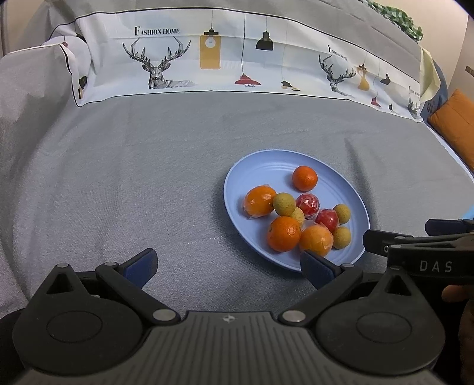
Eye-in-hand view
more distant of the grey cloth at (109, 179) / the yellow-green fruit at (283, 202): grey cloth
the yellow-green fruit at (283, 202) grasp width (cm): 2.6
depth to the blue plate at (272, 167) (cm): 32.2
